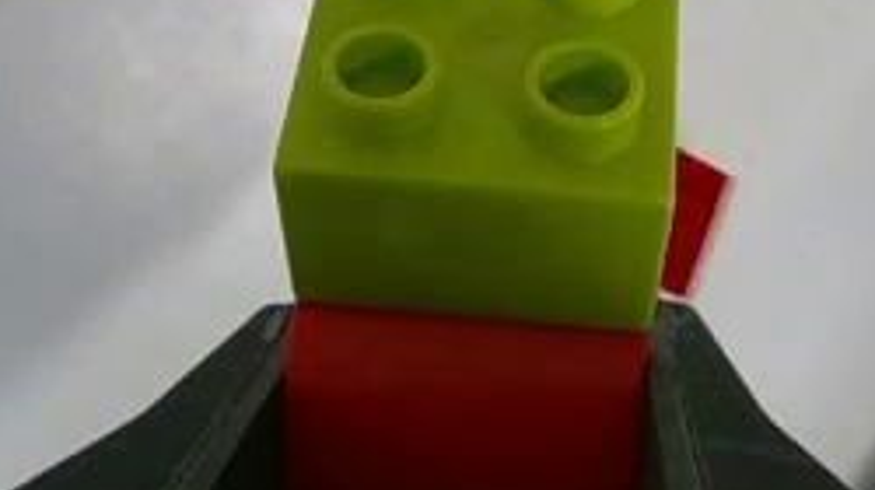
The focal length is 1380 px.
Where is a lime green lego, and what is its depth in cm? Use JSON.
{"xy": [477, 141], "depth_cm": 11.5}
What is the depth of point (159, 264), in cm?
25.1
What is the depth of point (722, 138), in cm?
35.7
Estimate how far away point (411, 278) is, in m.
0.122
